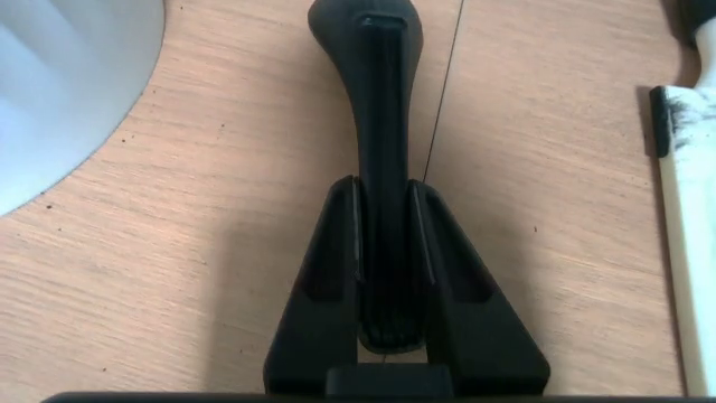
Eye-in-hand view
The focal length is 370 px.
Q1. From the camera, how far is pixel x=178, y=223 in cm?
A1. roughly 14.7 centimeters

